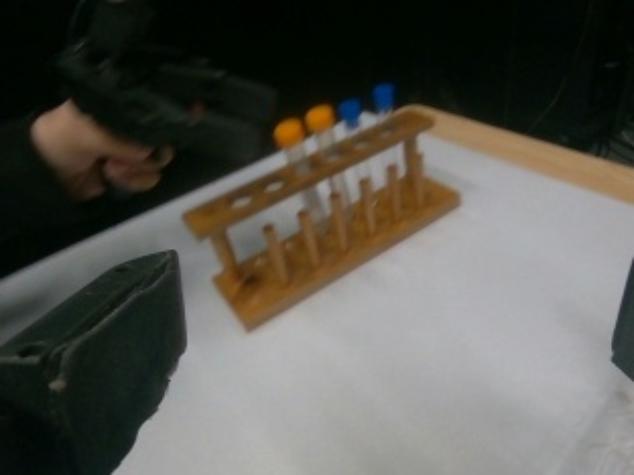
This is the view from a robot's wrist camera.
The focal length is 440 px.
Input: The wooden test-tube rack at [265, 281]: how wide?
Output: The wooden test-tube rack at [265, 281]: about 4 inches.
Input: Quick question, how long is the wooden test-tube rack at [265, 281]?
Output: 8 inches.
